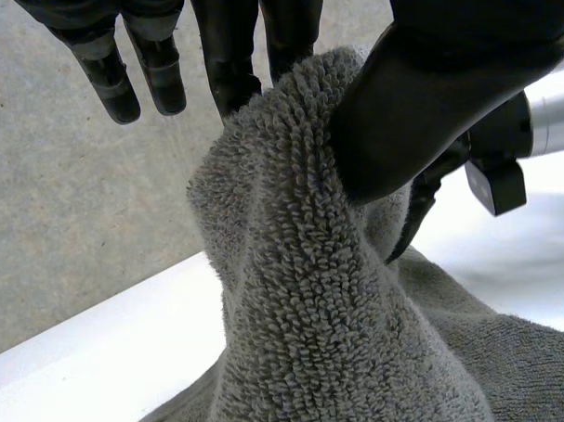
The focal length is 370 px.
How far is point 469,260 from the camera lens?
53.2 centimetres

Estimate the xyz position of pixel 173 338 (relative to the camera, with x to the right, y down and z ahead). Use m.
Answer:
(-0.154, 0.181, 0.512)

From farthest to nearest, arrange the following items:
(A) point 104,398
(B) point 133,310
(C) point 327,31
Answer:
(C) point 327,31
(B) point 133,310
(A) point 104,398

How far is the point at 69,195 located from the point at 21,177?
0.245 ft

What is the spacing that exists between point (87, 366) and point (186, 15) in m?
0.638

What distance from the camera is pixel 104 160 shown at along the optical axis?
66.4 cm

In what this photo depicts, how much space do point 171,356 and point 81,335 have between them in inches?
8.21

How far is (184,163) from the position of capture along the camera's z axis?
736mm

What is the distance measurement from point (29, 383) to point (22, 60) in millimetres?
498

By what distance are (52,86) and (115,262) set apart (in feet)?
1.075

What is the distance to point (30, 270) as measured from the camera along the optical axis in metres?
0.624

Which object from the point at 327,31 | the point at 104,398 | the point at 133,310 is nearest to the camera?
the point at 104,398

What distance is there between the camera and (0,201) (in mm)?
593

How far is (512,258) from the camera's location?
0.516 meters

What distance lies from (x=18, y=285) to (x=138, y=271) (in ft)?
0.649

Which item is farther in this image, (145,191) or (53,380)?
(145,191)

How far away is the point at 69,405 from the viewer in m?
0.436

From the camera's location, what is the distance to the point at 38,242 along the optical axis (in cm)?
62.6

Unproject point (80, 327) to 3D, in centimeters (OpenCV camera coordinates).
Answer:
(-34.2, 19.9, 60.9)

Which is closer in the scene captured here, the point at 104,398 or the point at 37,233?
the point at 104,398

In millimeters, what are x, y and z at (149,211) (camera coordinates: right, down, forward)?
(-261, 2, 713)

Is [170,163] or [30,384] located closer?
[30,384]

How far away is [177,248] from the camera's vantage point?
0.747 meters
